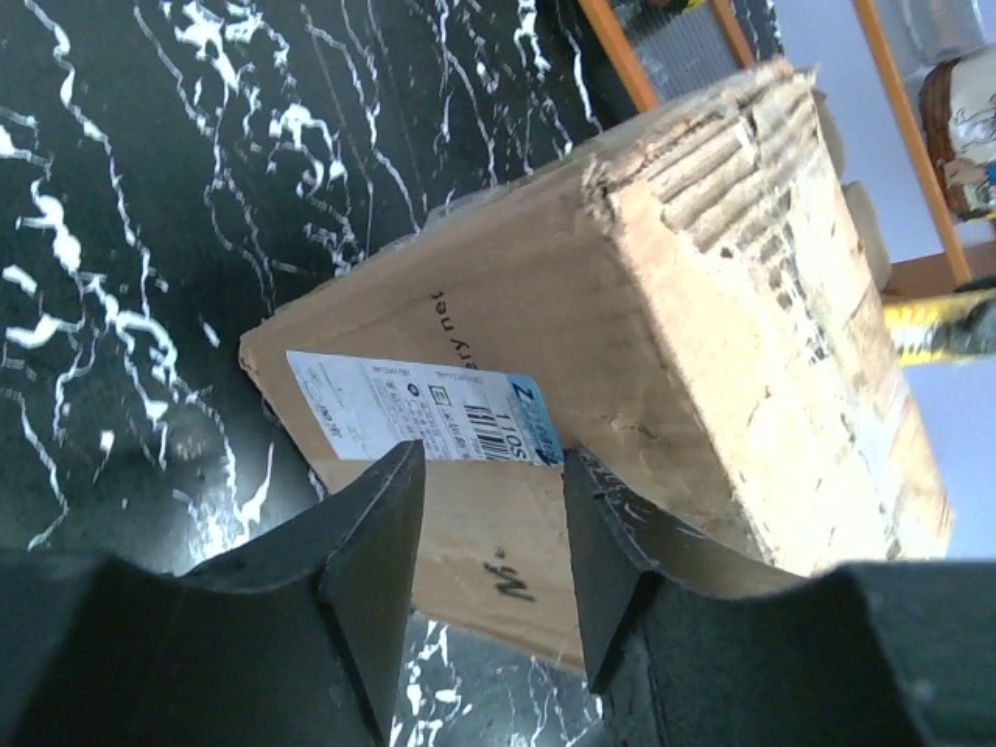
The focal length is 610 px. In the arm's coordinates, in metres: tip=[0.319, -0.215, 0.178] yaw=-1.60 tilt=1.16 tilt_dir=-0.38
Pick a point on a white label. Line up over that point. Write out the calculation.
White label: at (420, 408)
Spot straight below the gripper: (270, 468)
Offset right in the image ≈ 0.002 m
Offset up in the image ≈ 0.016 m
Image right, in the arm's axes = (cos(yaw), sin(yaw)) = (cos(-1.60), sin(-1.60)) = (-0.029, -1.000)
Image up, in the arm's axes = (-sin(yaw), cos(yaw)) = (1.000, -0.029)
Move = offset right × image right + offset up × image up = 0.002 × (-0.029, -1.000) + 0.016 × (1.000, -0.029) = (0.016, -0.002) m
Goal = tip + move = (0.319, -0.215) + (0.016, -0.002) = (0.335, -0.217) m
Length of the move = √(0.016² + (-0.002)²) = 0.016 m
Already lined up (within 0.02 m)? 0.016 < 0.02, so yes
